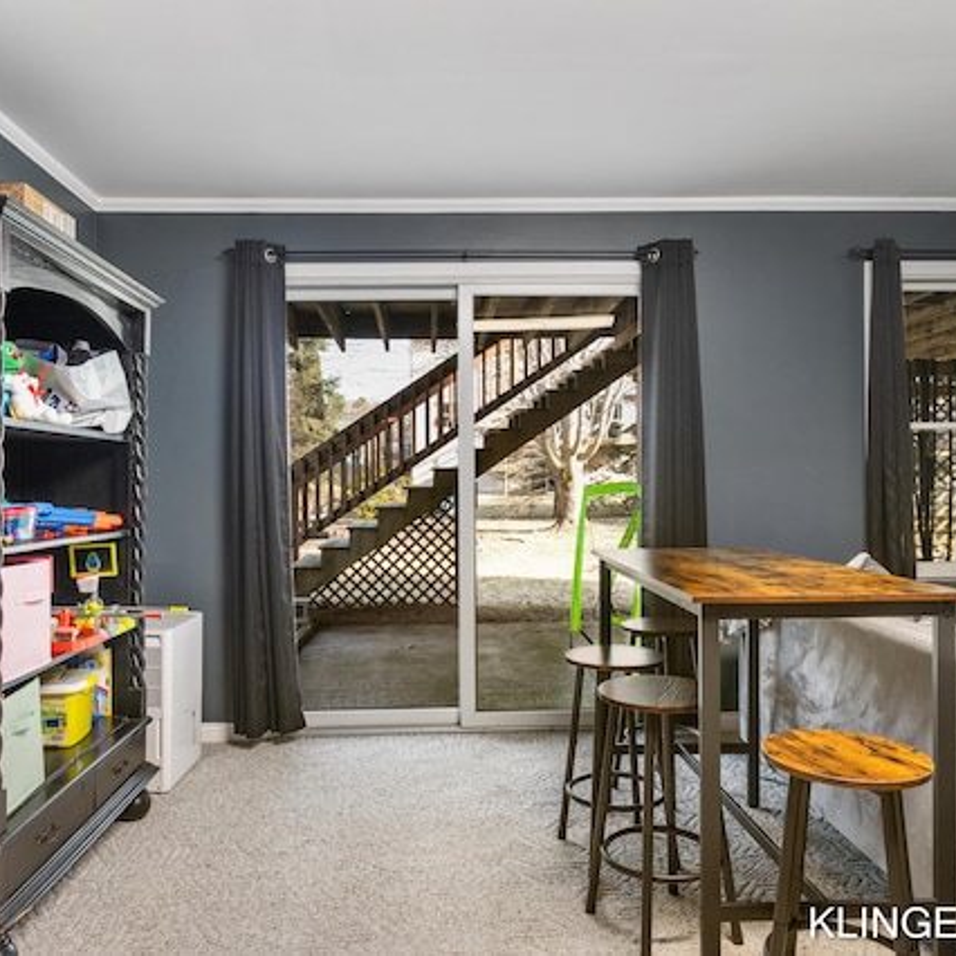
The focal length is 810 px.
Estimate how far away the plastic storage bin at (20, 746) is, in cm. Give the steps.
Opposite edges: (16, 688), (24, 803)
True size ≈ 31.2 cm
Size in the image = √((24 − 16)² + (803 − 688)²) = 115 px
Distance from the camera = focal length × true size / size in the image = 810 × 31.2 / 115 = 219.8 cm
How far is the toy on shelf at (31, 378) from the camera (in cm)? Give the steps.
Opposite edges: (13, 342), (13, 418)
True size ≈ 21.7 cm
Size in the image = 418 − 342 = 76 px
Distance from the camera = focal length × true size / size in the image = 810 × 21.7 / 76 = 231.3 cm
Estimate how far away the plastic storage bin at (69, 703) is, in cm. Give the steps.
Opposite edges: (69, 669), (69, 748)
True size ≈ 25.0 cm
Size in the image = 748 − 669 = 79 px
Distance from the camera = focal length × true size / size in the image = 810 × 25.0 / 79 = 256.3 cm
